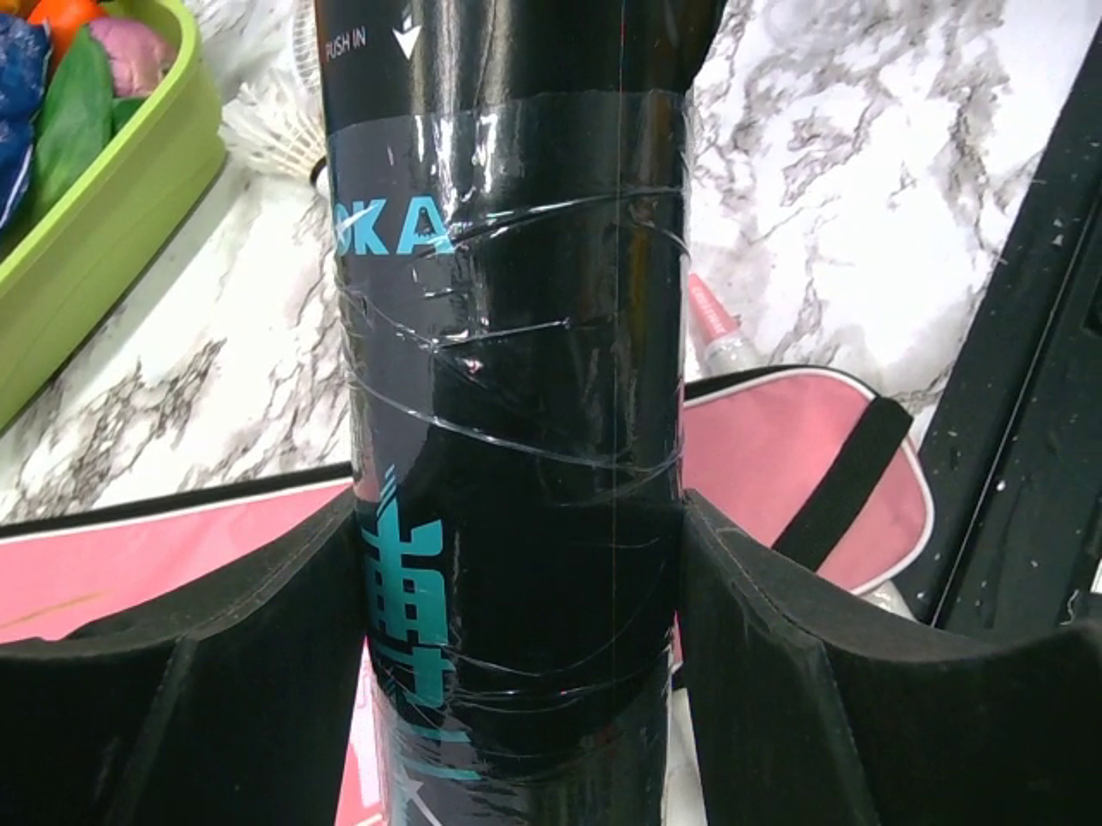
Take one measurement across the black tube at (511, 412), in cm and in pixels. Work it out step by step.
Actual size ≈ 5.5 cm
Edges: (353, 412), (681, 412)
Size in the image = 681 - 353 = 328 px
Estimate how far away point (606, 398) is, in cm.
10.3
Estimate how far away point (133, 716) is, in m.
0.060
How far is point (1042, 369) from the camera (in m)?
0.332
